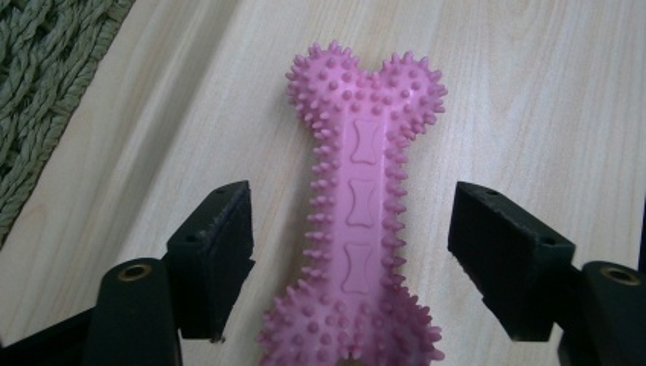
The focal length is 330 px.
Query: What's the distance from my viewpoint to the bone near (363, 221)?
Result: 0.105 m
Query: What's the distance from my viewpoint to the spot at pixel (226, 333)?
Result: 0.124 m
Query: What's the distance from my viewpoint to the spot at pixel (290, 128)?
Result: 0.140 m
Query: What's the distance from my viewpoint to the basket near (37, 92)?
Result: 0.117 m
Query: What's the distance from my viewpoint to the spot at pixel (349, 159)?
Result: 0.109 m
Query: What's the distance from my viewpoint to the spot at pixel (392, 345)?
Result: 0.097 m
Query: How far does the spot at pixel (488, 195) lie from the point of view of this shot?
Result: 0.088 m
